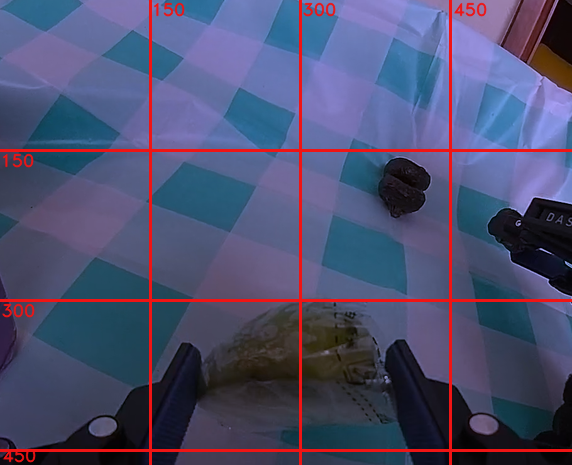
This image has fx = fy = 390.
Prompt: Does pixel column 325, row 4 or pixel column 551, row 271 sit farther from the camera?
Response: pixel column 325, row 4

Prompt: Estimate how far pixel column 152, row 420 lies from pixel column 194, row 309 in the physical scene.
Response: about 10.8 cm

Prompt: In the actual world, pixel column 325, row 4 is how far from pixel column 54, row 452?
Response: about 39.6 cm

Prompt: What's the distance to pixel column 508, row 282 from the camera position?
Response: about 27.9 cm

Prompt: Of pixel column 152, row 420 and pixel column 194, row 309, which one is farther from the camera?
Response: pixel column 194, row 309

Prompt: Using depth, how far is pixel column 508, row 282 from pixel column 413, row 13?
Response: about 27.0 cm

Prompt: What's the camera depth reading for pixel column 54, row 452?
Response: about 6.3 cm

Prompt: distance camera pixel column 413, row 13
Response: about 32.8 cm

